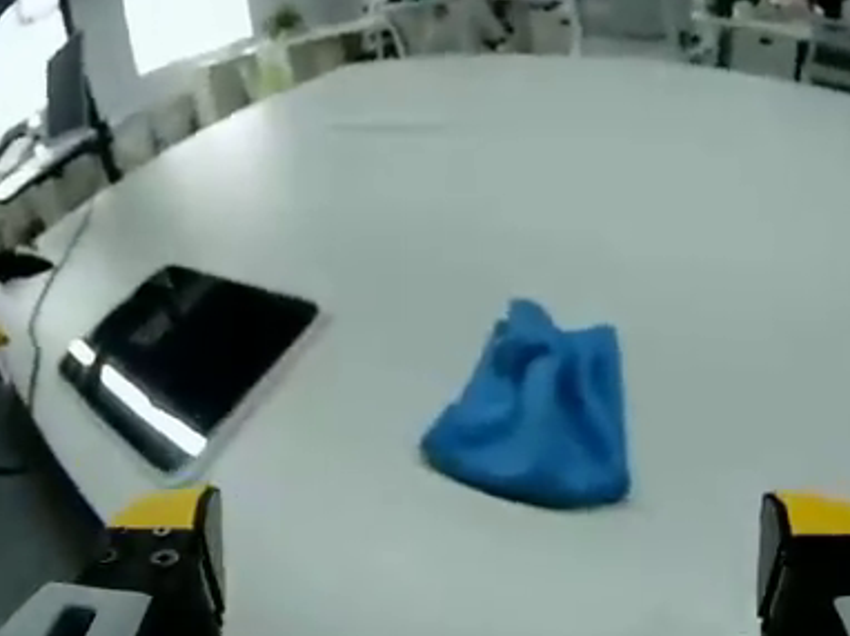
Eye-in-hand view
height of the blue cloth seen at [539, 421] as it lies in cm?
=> 2.4 cm.
